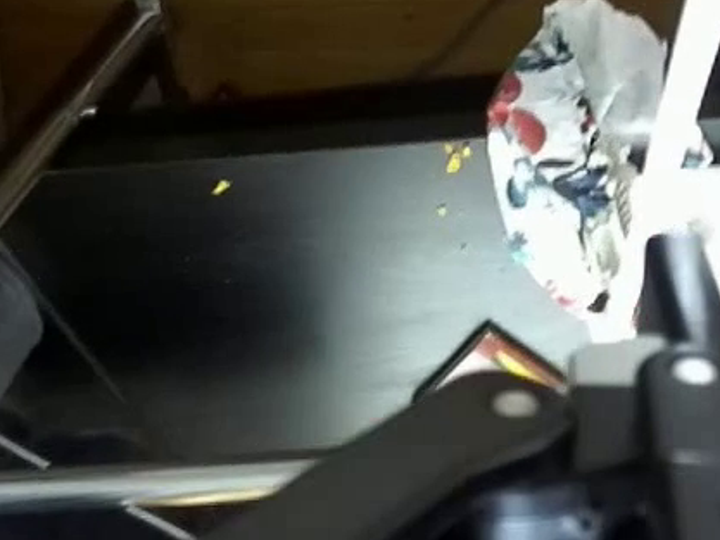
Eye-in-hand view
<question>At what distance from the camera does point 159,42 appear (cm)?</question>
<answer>approx. 130.8 centimeters</answer>
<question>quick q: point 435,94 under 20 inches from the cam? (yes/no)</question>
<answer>no</answer>
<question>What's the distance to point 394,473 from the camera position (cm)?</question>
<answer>approx. 11.0 centimeters</answer>
